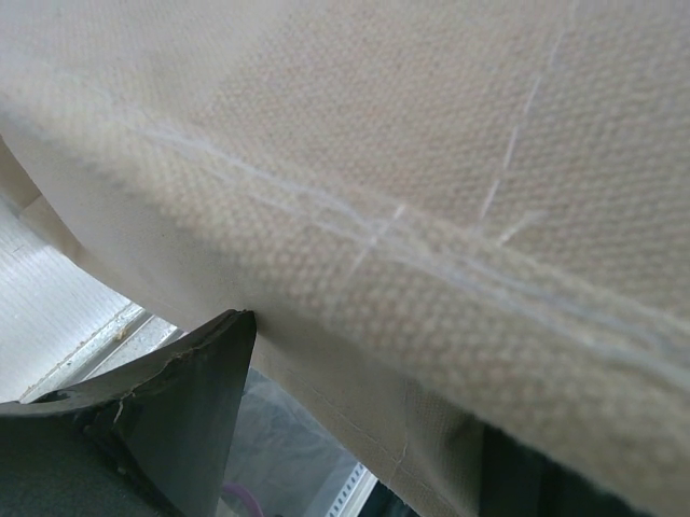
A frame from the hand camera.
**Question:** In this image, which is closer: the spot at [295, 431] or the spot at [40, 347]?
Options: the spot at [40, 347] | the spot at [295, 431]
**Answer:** the spot at [40, 347]

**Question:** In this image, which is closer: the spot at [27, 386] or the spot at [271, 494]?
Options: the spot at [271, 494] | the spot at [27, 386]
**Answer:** the spot at [27, 386]

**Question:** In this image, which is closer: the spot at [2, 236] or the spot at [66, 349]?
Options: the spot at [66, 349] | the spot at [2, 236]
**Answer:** the spot at [2, 236]

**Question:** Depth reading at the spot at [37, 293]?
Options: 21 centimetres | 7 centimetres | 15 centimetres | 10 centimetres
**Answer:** 21 centimetres

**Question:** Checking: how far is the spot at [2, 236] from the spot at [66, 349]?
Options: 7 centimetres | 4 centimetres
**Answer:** 7 centimetres

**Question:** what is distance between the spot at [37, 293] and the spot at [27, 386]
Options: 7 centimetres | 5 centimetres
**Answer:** 5 centimetres

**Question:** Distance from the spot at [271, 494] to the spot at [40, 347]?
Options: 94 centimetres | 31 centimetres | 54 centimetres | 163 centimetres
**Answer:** 31 centimetres

